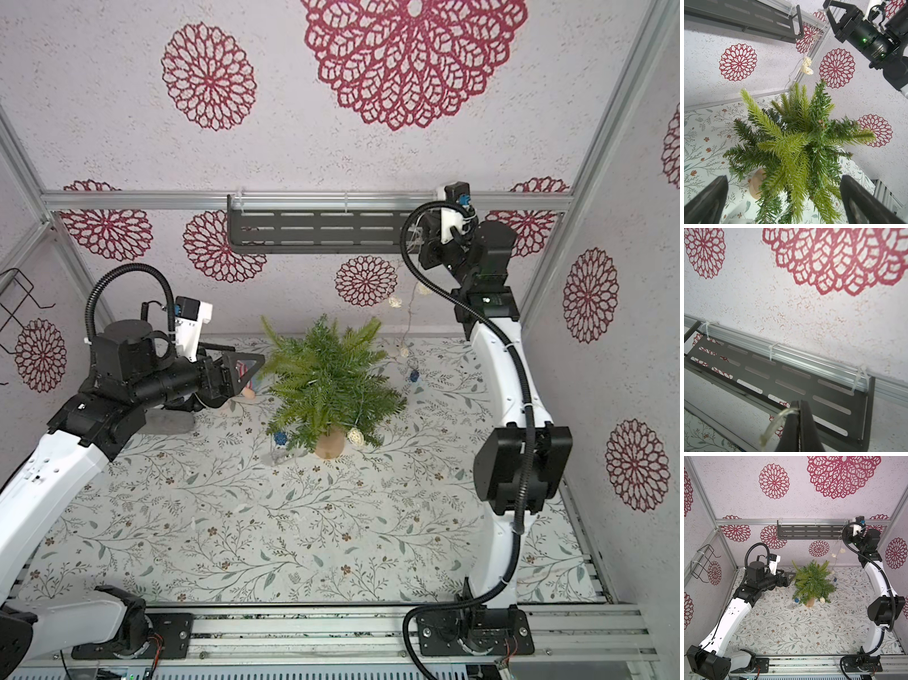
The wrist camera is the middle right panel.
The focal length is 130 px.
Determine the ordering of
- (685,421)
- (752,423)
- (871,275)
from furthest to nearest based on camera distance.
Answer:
(685,421) → (752,423) → (871,275)

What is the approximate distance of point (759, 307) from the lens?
33.2cm

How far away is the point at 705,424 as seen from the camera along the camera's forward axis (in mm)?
558

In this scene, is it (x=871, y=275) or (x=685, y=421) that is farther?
(x=685, y=421)

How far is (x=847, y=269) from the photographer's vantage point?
22.5 cm

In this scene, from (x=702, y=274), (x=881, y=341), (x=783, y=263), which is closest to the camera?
(x=881, y=341)

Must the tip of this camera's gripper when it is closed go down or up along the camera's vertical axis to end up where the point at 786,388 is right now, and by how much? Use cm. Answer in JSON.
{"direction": "down", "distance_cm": 5.0}

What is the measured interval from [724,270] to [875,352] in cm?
41.8

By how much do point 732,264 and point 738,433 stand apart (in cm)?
60.1

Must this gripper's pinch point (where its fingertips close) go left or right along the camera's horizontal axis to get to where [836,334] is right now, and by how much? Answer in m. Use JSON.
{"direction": "right", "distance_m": 0.083}

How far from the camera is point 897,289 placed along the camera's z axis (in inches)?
7.97

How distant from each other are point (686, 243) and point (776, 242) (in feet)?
1.04

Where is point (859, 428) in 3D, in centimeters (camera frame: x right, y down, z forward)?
(11.1, 14.4, 21.7)

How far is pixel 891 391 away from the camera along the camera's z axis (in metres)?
0.22

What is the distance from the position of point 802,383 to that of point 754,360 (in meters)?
0.14

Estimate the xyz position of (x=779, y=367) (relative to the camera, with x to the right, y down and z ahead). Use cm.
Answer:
(-4.0, 6.1, 30.6)

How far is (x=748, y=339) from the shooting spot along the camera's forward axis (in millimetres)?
338

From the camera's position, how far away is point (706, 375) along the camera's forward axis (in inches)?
12.92

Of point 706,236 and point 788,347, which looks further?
point 706,236

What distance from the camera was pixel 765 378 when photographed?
29.8 cm

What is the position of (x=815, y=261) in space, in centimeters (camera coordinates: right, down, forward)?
(3.8, -14.5, 24.4)

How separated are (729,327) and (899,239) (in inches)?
17.39

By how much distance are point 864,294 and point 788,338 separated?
0.619 feet

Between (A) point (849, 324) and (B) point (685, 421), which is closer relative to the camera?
(A) point (849, 324)

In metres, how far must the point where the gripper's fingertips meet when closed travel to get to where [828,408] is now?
0.17

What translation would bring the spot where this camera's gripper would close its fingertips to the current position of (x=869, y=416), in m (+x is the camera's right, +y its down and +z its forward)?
(0.108, 0.059, 0.092)

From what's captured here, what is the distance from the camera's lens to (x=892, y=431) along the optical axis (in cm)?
27.3
